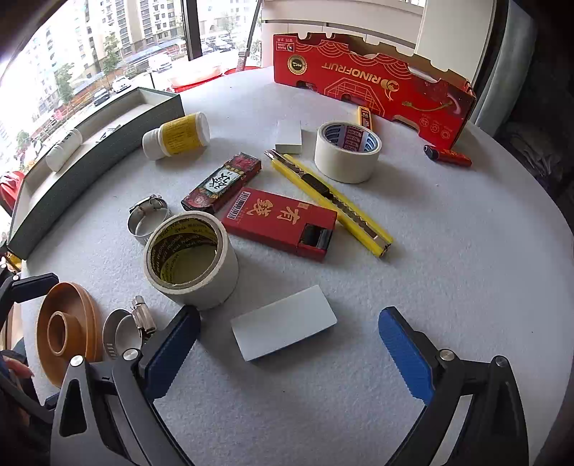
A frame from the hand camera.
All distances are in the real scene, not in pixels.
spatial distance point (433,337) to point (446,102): 24 cm
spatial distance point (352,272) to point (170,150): 18 cm
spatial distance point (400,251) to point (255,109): 23 cm
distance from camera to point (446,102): 16 cm
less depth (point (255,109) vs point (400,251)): Point (400,251)
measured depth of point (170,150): 17 cm
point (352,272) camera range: 13 cm
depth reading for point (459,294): 12 cm
